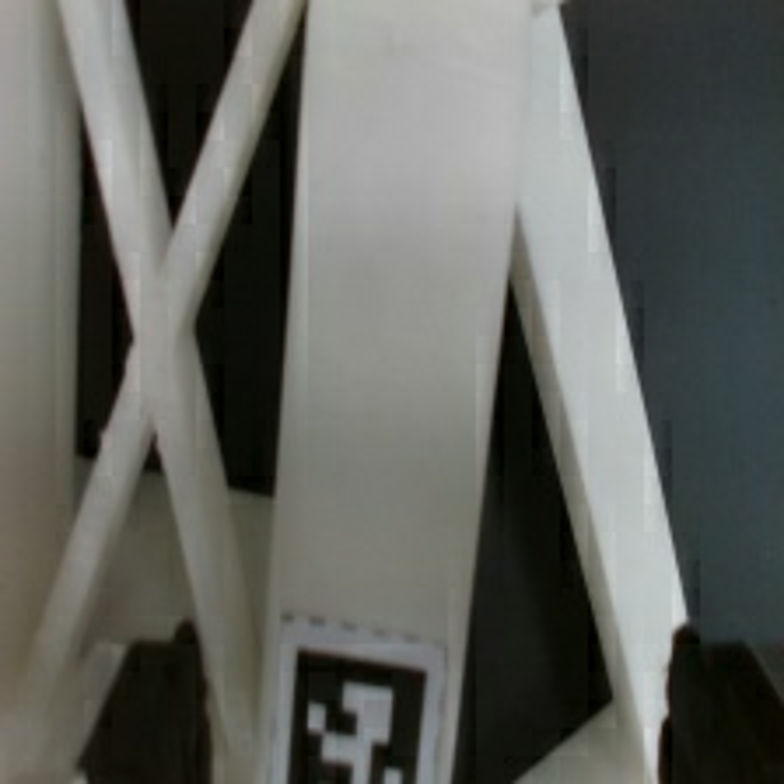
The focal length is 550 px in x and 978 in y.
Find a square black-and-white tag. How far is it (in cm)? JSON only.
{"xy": [355, 705], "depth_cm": 8.4}
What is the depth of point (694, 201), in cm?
18.0
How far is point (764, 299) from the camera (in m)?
0.186
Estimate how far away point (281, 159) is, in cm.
16.7
